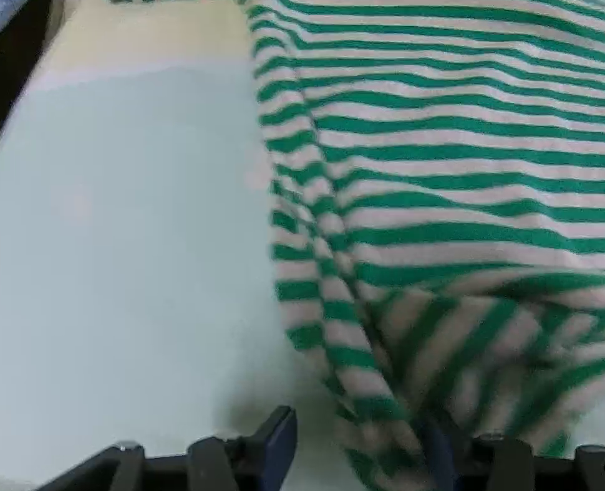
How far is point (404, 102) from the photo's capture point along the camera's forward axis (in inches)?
10.08

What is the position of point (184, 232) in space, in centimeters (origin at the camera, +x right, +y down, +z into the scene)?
(-5.6, -0.7, 21.5)

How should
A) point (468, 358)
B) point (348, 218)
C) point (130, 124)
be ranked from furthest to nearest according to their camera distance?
point (130, 124) > point (348, 218) > point (468, 358)

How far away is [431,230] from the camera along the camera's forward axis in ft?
0.66

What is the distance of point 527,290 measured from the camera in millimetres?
172

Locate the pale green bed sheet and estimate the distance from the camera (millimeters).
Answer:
[105,240], 214 millimeters

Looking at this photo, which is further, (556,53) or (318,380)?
(556,53)

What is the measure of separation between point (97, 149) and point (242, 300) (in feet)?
0.42

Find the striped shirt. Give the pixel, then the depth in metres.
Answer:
(511, 152), 0.241 metres

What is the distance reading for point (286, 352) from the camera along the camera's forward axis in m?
0.19

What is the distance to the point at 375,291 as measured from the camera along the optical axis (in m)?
0.19

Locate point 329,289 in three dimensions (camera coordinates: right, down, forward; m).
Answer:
(0.011, 0.018, 0.190)

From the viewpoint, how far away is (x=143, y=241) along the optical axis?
213 millimetres

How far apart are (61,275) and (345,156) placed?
0.15m

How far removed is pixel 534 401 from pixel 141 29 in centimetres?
33.6

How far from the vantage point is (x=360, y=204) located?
8.34 inches

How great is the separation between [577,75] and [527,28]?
0.05 meters

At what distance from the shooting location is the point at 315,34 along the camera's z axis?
0.29 m
